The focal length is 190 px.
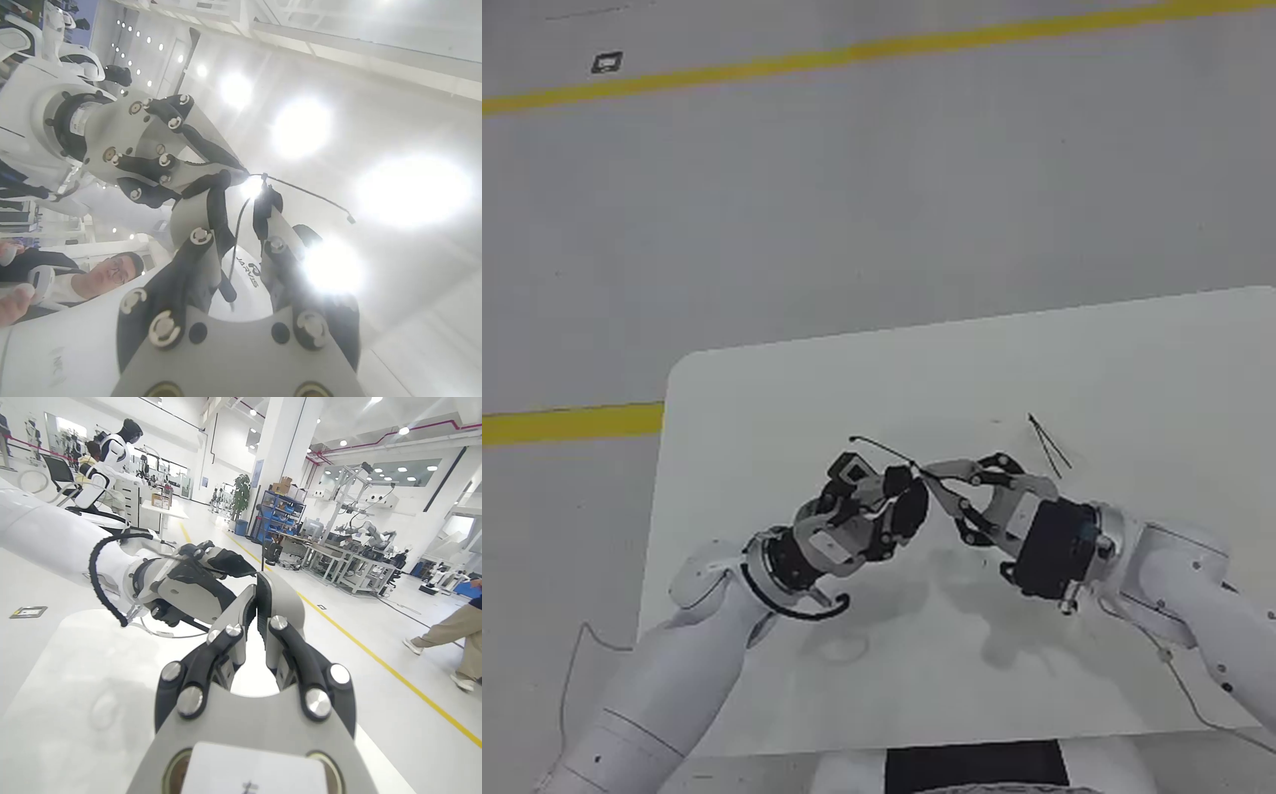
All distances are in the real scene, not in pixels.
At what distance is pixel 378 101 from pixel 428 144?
2.446 ft

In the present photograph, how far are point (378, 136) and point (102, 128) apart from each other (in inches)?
107.31

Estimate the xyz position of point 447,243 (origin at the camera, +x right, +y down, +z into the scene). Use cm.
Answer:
(194.4, 42.0, 176.5)

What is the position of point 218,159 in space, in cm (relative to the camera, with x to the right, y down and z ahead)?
(-1.7, -3.0, 14.6)

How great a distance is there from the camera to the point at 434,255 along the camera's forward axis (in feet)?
5.911

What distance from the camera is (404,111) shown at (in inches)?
81.54

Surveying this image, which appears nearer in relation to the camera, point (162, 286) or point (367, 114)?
point (162, 286)

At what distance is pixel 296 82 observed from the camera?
2902 mm

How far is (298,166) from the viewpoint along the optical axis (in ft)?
9.062

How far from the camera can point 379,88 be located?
2.225 meters

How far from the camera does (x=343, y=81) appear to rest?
246.4 centimetres

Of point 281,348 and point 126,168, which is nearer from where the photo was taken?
point 281,348

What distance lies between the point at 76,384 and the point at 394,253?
8.396 ft

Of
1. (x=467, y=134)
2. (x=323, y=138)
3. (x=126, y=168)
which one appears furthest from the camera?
(x=323, y=138)

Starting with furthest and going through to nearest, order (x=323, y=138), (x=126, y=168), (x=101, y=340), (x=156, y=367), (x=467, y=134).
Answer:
(x=323, y=138), (x=467, y=134), (x=101, y=340), (x=126, y=168), (x=156, y=367)

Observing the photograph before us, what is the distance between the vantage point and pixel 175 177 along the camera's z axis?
13.3cm

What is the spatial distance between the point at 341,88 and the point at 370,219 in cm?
171.5

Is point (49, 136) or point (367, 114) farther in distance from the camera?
point (367, 114)

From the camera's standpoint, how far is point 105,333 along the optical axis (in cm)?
26.7

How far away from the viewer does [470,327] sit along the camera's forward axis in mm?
1533

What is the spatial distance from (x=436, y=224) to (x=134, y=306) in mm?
2617

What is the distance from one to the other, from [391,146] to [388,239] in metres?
1.011

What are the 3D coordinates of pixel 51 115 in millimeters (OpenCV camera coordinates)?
(-173, -76, 177)
